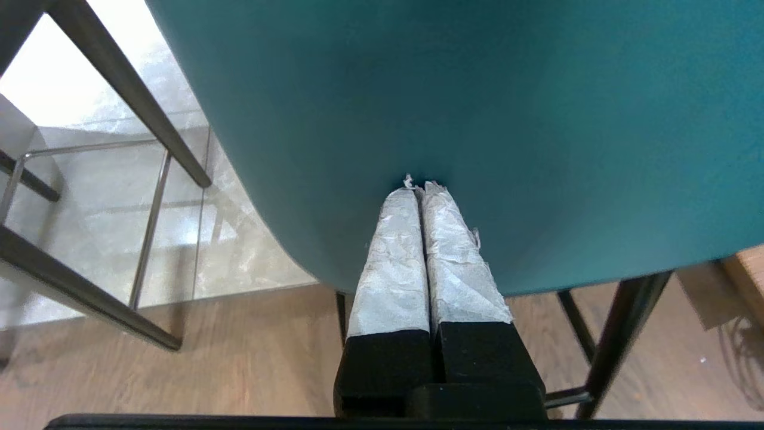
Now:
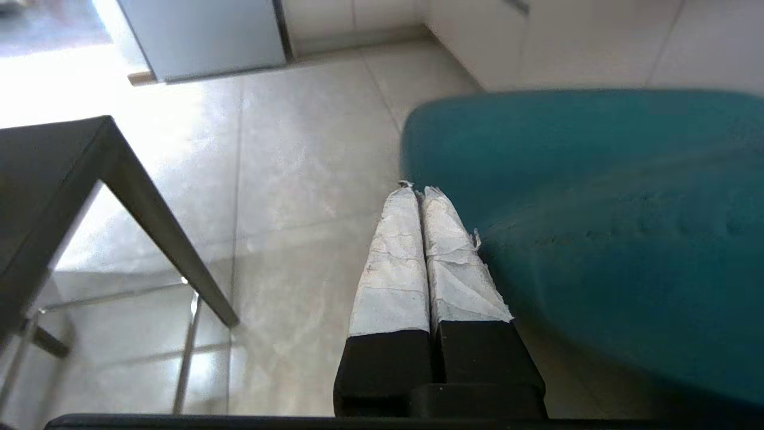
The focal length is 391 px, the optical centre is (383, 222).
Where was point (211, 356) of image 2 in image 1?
[185, 210]
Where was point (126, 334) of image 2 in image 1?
[109, 186]
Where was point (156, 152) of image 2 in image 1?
[136, 15]
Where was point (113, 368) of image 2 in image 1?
[99, 214]
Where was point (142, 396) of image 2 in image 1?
[125, 238]
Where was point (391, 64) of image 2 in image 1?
out of view
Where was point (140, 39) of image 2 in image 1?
out of view
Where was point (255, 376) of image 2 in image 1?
[223, 230]
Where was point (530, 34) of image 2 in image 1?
out of view
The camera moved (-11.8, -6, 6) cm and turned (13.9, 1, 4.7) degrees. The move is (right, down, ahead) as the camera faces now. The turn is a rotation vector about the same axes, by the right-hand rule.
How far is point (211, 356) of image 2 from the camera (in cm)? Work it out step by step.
Match in image 1: (185, 210)
Lens distortion: small
Without the rotation = (185, 210) rotated by (-13.9, -1, -4.7) degrees = (174, 324)
Parallax in x = 174 − 211 = -37 px
Pixels from centre = 174 − 383 = -209 px
Depth = (focal length × move right − pixels from centre × move ahead) / parallax = (391 × (-11.8) − (-209) × 6) / (-37) = (-4613.8 − (-1254)) / (-37) = -3359.8 / (-37) = 90.8 cm
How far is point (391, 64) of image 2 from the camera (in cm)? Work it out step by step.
Match in image 1: out of view, so can't triangulate
Depth ≈ 193.0 cm
